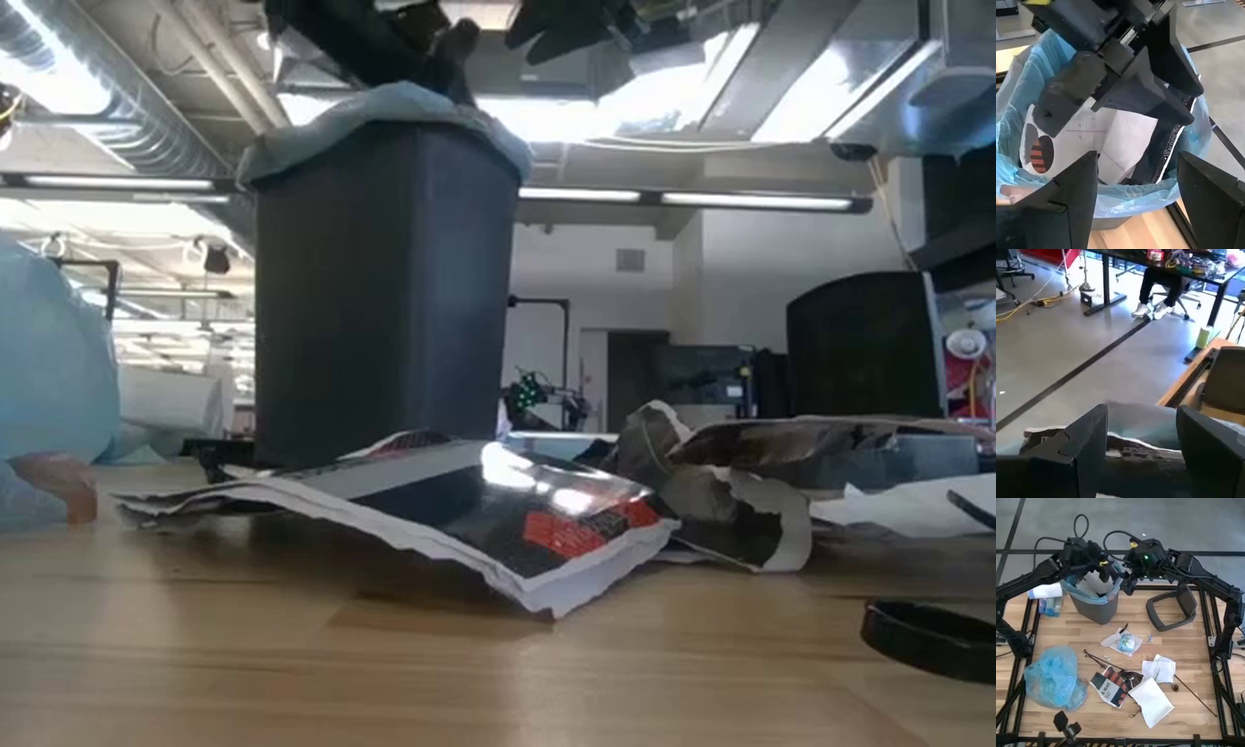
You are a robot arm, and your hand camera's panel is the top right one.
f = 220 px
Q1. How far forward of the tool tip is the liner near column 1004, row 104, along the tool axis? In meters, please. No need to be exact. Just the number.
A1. 0.13

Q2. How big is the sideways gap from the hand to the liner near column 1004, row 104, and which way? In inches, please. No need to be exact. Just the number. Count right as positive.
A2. -5

